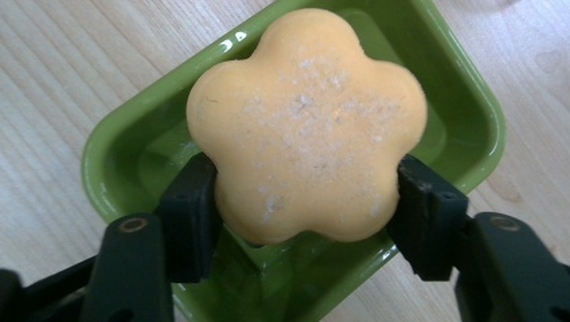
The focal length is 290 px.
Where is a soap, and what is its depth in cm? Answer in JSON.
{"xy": [305, 128], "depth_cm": 6.9}
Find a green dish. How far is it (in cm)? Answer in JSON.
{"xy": [463, 113], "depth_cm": 11.3}
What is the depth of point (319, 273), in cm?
10.5
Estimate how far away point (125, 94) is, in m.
0.119
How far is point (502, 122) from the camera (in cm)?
10.2
